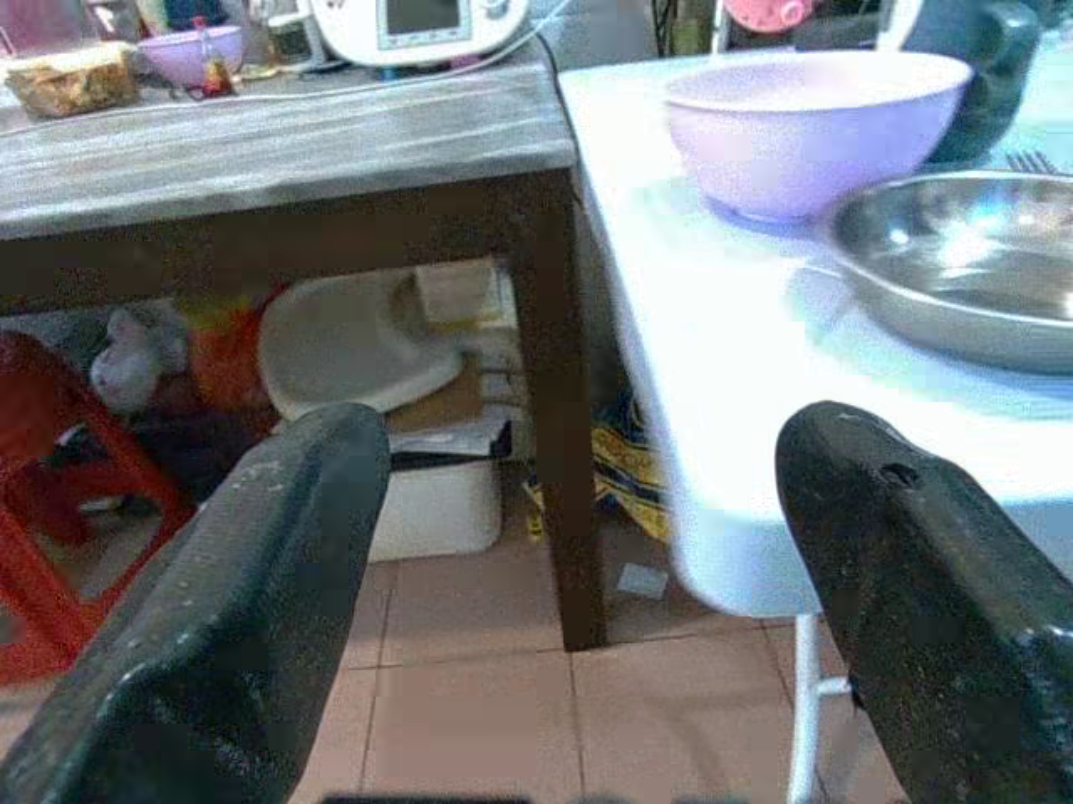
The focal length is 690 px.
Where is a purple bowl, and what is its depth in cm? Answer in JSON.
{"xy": [813, 126], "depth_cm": 29.2}
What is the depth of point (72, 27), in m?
0.924
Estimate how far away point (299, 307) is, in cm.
113.1
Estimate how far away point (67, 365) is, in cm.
89.9
